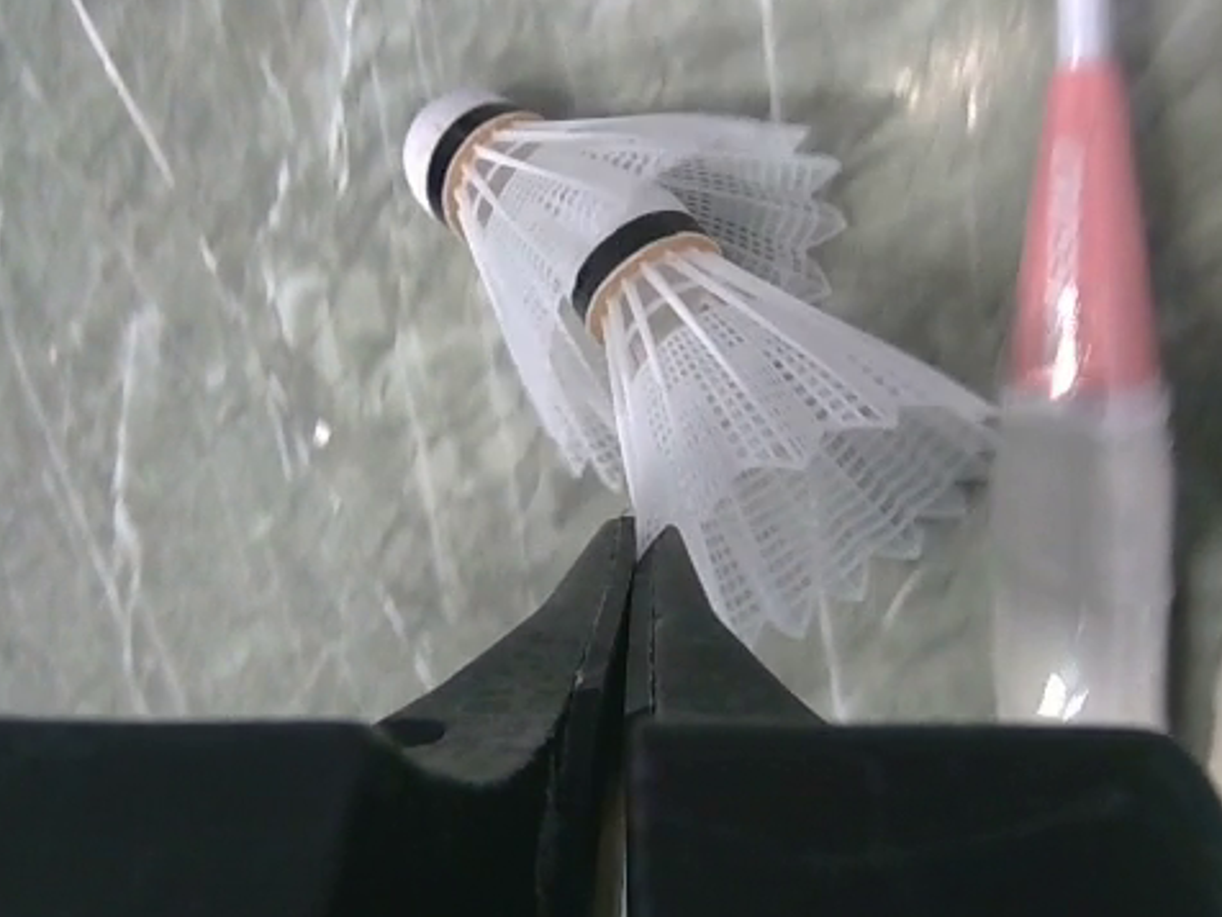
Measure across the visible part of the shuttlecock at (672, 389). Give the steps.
Real size ~ 9.7 cm
Edges: (470, 254), (915, 552)
Size in the image = sqrt((915 - 470)**2 + (552 - 254)**2) = 536 px
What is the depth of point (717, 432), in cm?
14.4
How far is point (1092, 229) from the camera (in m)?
0.14
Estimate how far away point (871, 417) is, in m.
0.14
